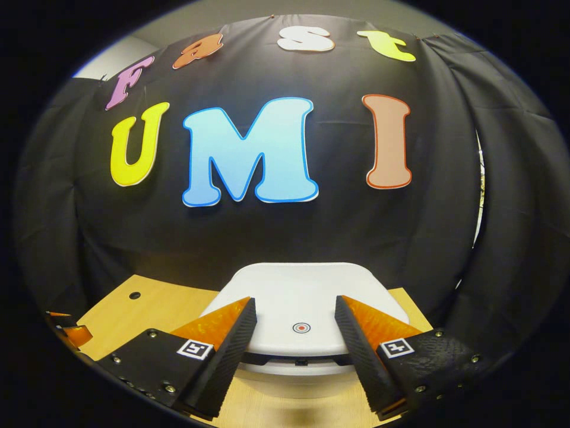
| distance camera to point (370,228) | 47.5 centimeters |
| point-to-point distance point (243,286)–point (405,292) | 57.2 centimeters |
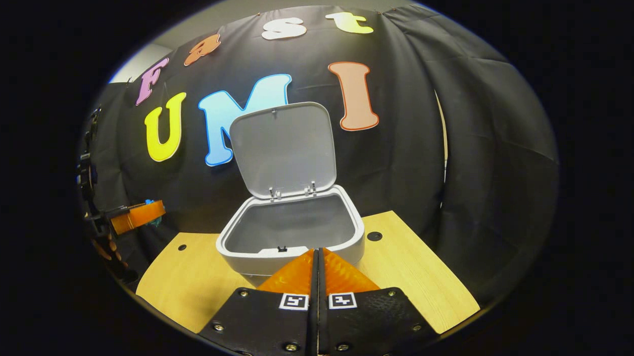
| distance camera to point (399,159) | 55.6 centimeters |
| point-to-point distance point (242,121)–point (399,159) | 54.2 centimeters |
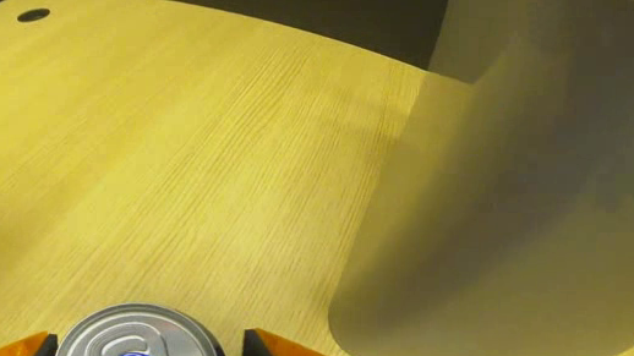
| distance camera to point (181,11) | 49.2 centimeters |
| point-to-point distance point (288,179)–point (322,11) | 29.6 centimeters |
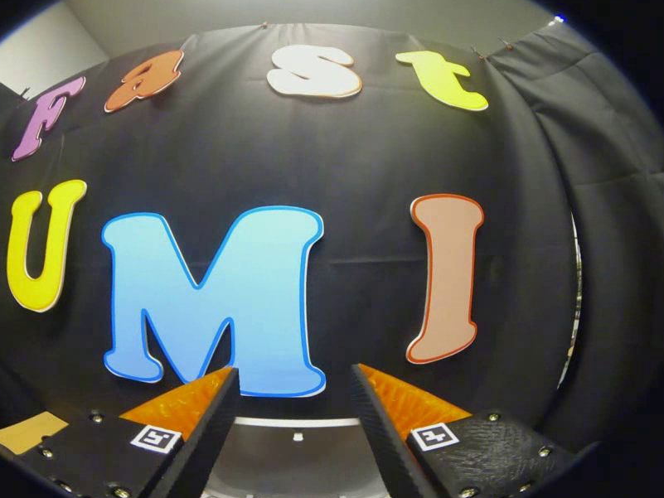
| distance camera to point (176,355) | 29.0 centimeters |
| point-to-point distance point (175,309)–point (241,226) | 15.7 centimeters |
